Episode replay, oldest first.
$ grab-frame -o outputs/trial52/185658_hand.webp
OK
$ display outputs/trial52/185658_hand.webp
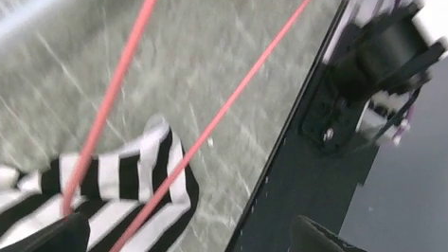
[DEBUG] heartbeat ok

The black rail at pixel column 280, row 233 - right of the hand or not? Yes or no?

Yes

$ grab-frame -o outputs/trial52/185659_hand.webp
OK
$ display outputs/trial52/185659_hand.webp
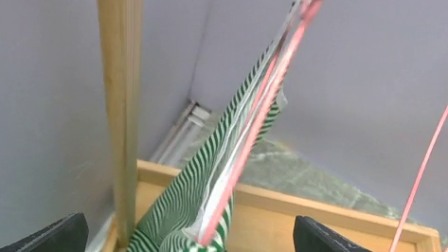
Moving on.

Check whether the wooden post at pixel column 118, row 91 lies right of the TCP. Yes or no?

No

